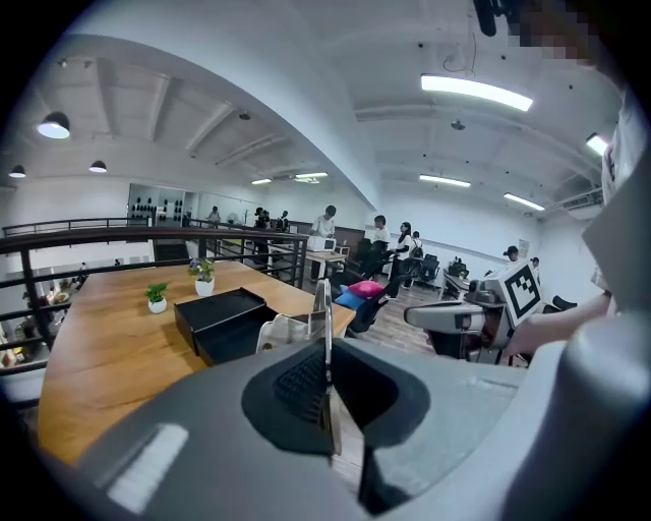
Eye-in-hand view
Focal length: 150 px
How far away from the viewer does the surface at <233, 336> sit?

343 millimeters.

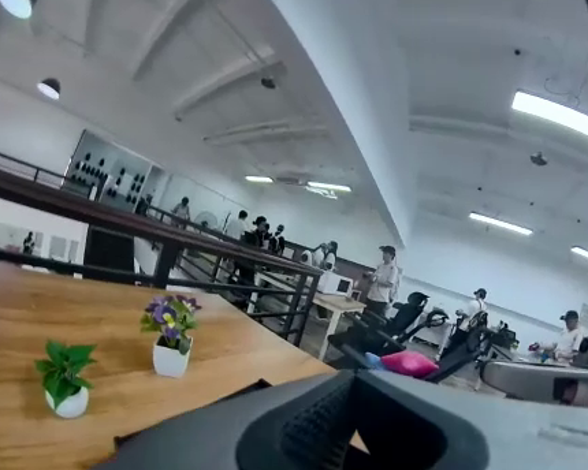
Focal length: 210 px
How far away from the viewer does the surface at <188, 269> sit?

3388 millimeters.

